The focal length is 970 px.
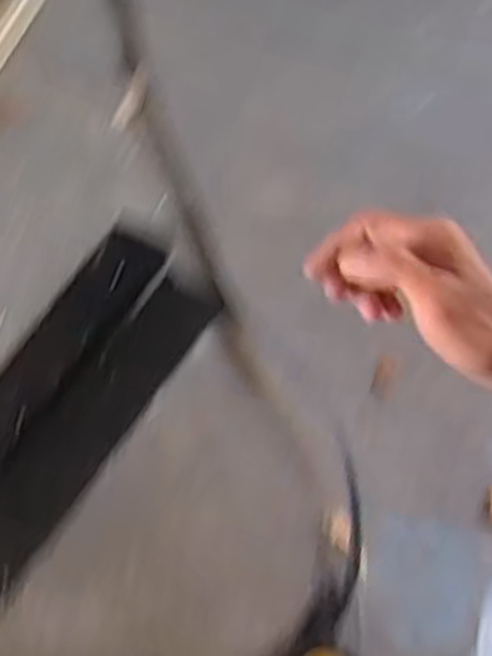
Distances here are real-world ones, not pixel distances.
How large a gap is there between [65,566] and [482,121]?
1.591 feet

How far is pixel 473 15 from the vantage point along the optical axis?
825 millimetres

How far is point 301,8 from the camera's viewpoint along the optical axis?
803 millimetres

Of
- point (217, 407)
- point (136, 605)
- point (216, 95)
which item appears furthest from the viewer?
point (216, 95)

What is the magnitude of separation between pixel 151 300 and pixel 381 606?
0.800 ft

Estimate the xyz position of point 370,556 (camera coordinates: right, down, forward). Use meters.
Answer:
(0.075, 0.138, 0.617)

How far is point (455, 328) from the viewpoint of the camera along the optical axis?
1.755 feet

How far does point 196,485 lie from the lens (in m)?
0.634

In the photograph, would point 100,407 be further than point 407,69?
No

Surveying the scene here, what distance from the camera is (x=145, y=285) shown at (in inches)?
26.80

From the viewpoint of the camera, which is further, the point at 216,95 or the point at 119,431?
the point at 216,95

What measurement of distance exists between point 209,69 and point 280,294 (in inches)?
8.36

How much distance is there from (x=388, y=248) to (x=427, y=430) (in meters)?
0.163

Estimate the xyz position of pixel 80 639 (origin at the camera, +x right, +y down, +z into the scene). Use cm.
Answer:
(-9.8, 18.1, 58.1)

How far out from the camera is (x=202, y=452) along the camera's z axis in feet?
2.126

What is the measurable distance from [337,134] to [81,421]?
1.037 feet

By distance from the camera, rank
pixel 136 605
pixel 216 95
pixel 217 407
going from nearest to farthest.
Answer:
pixel 136 605, pixel 217 407, pixel 216 95

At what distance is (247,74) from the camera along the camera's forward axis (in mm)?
774

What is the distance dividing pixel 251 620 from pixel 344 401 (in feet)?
0.495

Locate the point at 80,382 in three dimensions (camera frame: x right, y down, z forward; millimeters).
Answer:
(-112, 37, 652)

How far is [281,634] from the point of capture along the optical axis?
23.17 inches

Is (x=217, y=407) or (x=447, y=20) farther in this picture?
(x=447, y=20)

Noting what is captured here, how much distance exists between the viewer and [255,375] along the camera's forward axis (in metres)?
0.681
